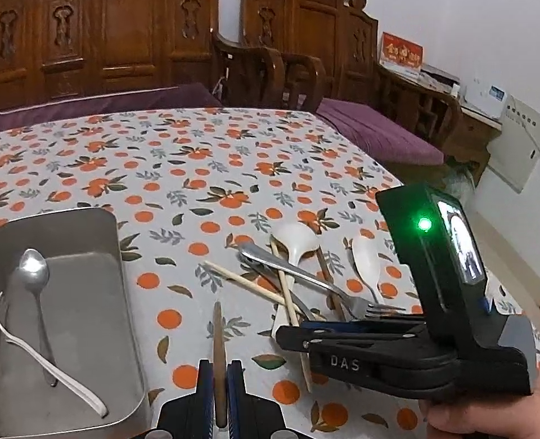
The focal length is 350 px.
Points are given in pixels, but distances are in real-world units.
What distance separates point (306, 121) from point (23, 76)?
1.044 m

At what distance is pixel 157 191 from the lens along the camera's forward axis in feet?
1.411

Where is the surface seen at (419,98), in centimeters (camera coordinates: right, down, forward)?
(66.7, -55.5, 137.0)

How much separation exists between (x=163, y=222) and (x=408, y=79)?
1524mm

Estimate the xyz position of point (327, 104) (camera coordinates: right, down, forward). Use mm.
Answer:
(245, -483, 1379)

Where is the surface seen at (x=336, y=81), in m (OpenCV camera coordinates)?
(0.330, -0.668, 1.553)

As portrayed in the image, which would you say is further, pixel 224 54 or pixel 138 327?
pixel 224 54

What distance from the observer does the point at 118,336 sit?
0.246 m

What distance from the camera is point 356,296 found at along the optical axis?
13.57 inches

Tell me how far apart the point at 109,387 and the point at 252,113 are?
668mm

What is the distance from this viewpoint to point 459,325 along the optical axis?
0.138 metres

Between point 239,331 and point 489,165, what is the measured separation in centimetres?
188.0

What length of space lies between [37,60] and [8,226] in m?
1.132

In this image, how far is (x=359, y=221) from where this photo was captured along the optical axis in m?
0.469

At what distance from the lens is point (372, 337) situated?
0.187 m

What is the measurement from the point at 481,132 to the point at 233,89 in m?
1.249

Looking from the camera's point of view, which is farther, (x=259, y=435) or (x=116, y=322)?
(x=116, y=322)

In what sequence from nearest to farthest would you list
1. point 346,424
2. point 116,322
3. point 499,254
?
1. point 346,424
2. point 116,322
3. point 499,254

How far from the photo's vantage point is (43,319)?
0.238 meters

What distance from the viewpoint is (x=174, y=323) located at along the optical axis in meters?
0.271

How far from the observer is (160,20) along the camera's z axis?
114.7 centimetres

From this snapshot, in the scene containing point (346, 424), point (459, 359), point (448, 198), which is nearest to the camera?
point (459, 359)

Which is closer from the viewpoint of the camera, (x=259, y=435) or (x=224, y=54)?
(x=259, y=435)
